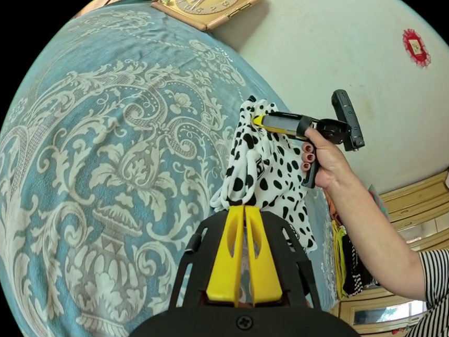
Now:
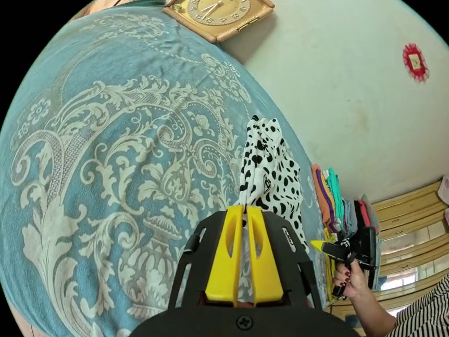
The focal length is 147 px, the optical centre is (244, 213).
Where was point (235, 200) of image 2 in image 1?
[220, 186]
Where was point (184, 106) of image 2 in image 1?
[161, 85]
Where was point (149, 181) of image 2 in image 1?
[104, 164]
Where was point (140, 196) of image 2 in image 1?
[92, 182]
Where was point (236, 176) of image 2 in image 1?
[223, 158]
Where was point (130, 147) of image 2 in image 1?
[90, 129]
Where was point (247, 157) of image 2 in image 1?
[238, 137]
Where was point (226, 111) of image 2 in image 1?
[214, 91]
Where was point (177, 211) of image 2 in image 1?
[137, 199]
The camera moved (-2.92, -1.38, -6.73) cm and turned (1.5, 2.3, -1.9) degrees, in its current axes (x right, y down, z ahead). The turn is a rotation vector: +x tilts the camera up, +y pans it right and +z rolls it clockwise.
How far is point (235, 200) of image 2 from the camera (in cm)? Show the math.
Same point in image 1: (220, 186)
Lens distortion: small
With the camera's turn undone = (220, 186) rotated by (-1.5, -2.3, 1.9) degrees = (215, 189)
Disparity in x = 215 - 235 = -20 px
Pixels from centre = 215 - 244 = -29 px
Depth = (focal length * move right - pixels from centre * move ahead) / disparity = (147 * (-2.92) - (-29) * (-6.73)) / (-20) = (-429.24 - 195.17) / (-20) = -624.41 / (-20) = 31.2 cm
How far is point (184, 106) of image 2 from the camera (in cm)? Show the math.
Same point in image 1: (161, 85)
Lens distortion: too large to triangulate
Estimated depth ≈ 25.8 cm
